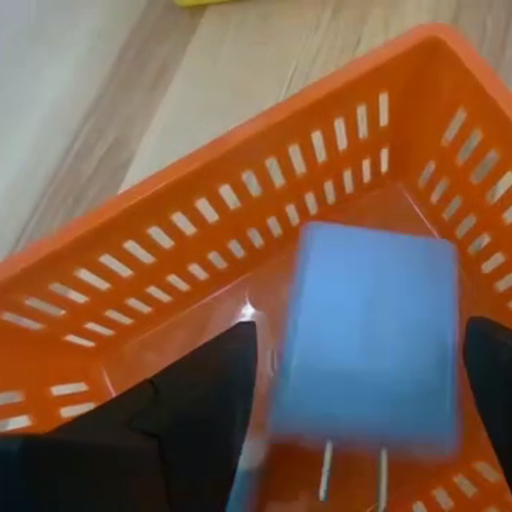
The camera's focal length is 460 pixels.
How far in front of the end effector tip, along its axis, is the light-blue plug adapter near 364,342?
0.8 centimeters.

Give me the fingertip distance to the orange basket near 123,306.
7.6 centimeters.

